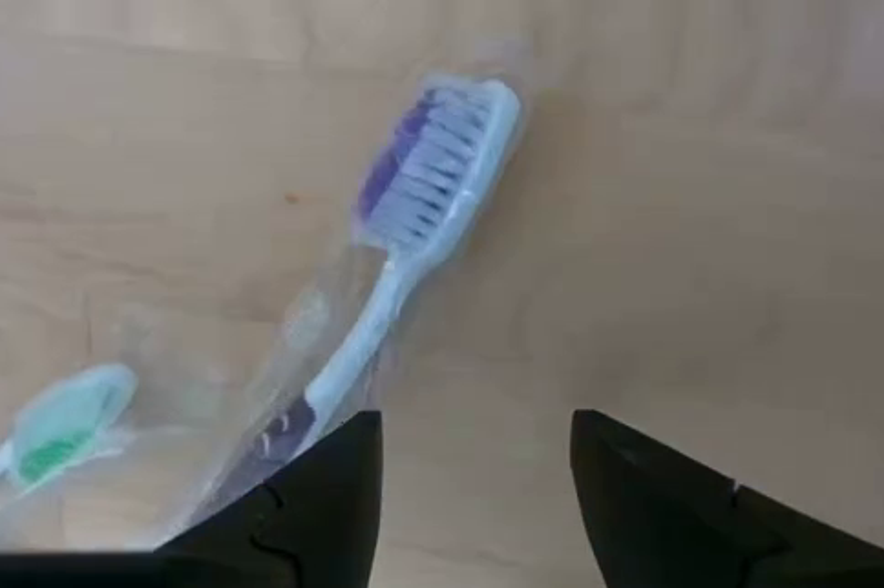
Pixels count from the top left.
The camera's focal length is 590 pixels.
Along the camera's viewing axis, the wrapped purple toothbrush at pixel x=402, y=231 is 4 inches out.
